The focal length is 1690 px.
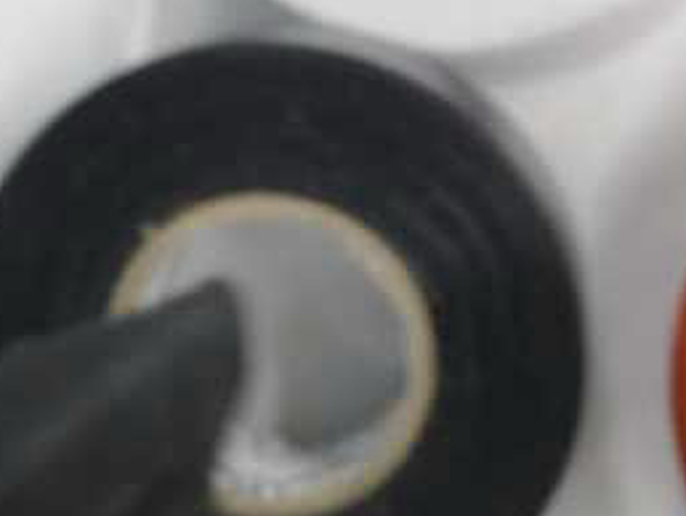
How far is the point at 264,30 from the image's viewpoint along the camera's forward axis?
0.716ft

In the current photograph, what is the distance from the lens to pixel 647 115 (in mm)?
206

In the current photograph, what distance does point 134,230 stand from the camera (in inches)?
7.40

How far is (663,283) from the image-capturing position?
20.3 centimetres

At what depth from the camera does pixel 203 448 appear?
159mm

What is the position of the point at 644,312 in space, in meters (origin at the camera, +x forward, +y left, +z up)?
(0.203, -0.037, -0.007)

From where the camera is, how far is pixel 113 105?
0.189 metres

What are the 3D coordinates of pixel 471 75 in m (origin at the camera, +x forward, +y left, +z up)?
(0.204, -0.016, 0.022)

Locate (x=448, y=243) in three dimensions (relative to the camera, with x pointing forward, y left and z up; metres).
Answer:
(0.178, -0.011, 0.002)

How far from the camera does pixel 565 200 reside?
207 mm

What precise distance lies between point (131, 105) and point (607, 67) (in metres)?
0.059

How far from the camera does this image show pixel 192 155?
7.35 inches

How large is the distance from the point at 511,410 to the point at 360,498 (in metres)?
0.019

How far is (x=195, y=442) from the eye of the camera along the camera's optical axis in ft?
0.510
